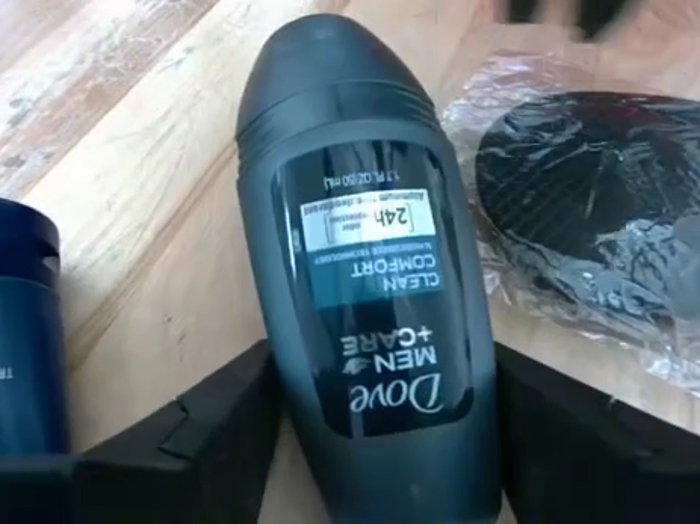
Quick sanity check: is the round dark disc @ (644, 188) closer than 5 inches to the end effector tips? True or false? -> true
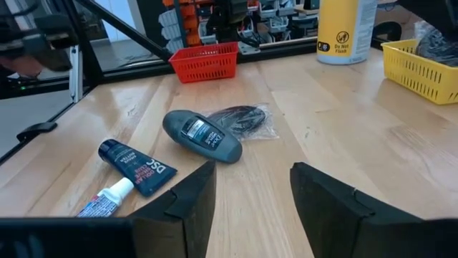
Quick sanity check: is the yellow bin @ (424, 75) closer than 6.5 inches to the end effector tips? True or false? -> false
